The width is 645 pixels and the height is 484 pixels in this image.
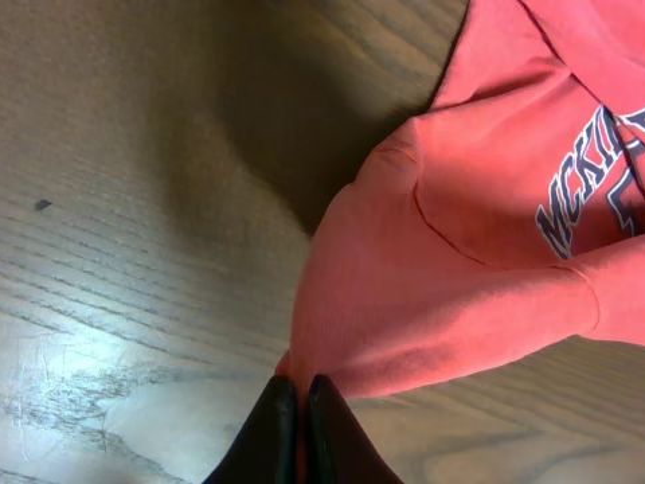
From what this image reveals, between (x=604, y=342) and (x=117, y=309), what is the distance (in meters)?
0.33

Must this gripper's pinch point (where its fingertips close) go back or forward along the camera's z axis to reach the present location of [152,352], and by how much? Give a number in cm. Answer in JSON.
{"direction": "forward", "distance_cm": 11.9}

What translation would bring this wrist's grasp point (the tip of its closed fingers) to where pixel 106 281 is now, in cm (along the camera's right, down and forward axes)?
(-9.7, -1.5, 10.8)

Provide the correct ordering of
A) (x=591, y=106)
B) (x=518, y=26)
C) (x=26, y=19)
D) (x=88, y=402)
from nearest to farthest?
(x=26, y=19)
(x=88, y=402)
(x=518, y=26)
(x=591, y=106)

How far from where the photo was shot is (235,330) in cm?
22.8

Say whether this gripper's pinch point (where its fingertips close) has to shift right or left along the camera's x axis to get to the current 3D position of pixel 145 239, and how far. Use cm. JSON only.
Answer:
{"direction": "left", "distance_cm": 8.0}

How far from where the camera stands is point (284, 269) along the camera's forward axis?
0.23 m

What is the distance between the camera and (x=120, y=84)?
19.6 centimetres

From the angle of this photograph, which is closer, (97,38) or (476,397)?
(97,38)

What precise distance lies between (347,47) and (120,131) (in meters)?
0.12

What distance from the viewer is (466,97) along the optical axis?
0.26 m

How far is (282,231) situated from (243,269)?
0.03 m

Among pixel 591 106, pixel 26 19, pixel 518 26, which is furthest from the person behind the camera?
pixel 591 106

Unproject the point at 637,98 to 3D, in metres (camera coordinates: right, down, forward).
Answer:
(0.199, -0.090, 0.283)

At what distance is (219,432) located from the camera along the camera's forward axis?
0.759 feet

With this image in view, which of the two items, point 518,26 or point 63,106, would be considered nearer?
point 63,106

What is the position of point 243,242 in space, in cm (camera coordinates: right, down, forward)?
(-4.1, 0.0, 22.5)

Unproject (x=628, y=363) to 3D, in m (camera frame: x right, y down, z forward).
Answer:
(0.233, 0.093, 0.341)

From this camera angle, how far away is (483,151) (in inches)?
10.34

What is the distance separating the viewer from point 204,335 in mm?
223

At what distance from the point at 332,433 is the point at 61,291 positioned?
0.586ft

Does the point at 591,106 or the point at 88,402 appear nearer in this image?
the point at 88,402

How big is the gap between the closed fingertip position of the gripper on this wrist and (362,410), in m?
0.18

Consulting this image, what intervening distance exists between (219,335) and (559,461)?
0.901 feet

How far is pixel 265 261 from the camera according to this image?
0.23 m

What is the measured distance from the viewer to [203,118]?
211 mm

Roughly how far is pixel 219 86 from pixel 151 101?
0.03m
